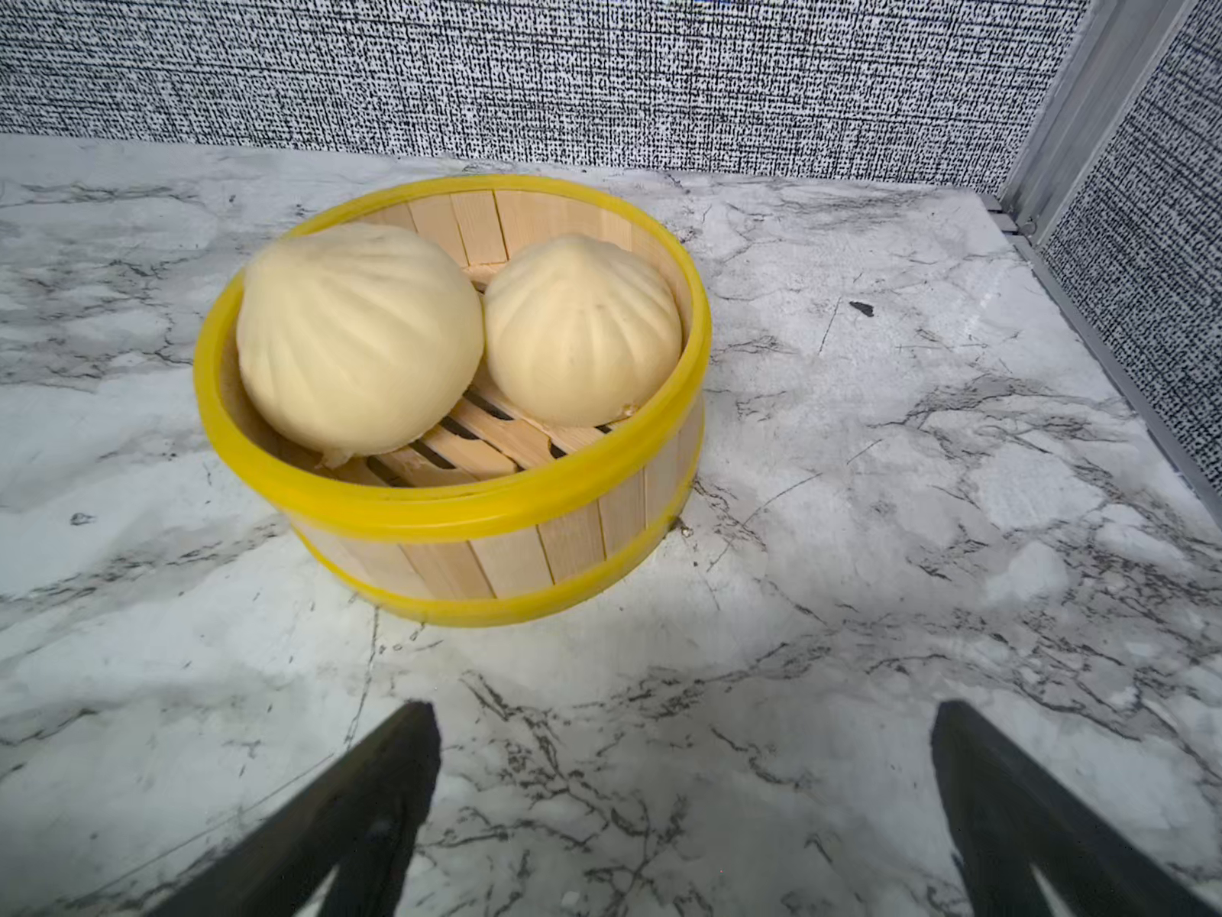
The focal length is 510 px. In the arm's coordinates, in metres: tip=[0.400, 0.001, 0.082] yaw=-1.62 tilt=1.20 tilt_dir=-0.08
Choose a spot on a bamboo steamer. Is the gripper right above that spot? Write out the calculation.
Bamboo steamer: at (489, 523)
Spot straight below the gripper: (674, 811)
Error right in the picture ≈ -0.052 m
Error up in the picture ≈ 0.049 m
Picture right, in the arm's axes = (cos(yaw), sin(yaw)) = (cos(-1.62), sin(-1.62)) = (-0.049, -0.999)
Picture up, in the arm's axes = (-sin(yaw), cos(yaw)) = (0.999, -0.049)
Move = error right × picture right + error up × picture up = -0.052 × (-0.049, -0.999) + 0.049 × (0.999, -0.049) = (0.051, 0.050) m
New position = tip + move = (0.400, 0.001) + (0.051, 0.050) = (0.451, 0.051) m
Length of the move = √(0.051² + 0.050²) = 0.071 m
Lined up (within 0.02 m)? 0.071 ≥ 0.02, so no
